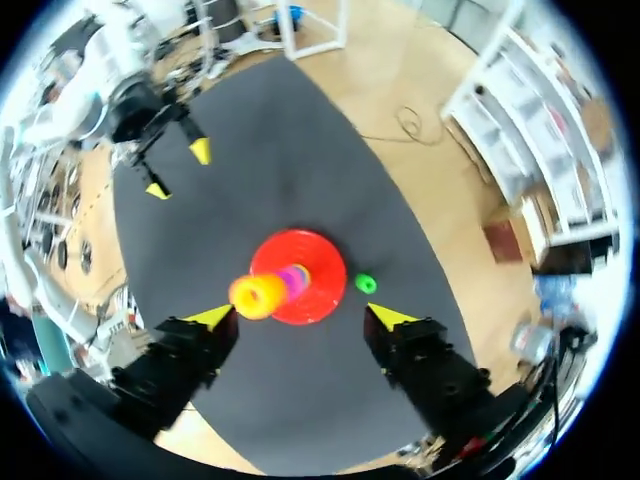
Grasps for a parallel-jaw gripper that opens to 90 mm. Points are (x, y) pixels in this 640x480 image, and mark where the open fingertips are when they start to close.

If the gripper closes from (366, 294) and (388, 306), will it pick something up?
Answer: No

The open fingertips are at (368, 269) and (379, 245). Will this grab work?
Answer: No

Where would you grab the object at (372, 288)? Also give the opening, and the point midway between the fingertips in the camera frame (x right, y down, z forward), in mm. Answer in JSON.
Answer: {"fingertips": [[357, 293], [372, 271]], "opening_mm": 46, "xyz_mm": [99, 86, 356]}

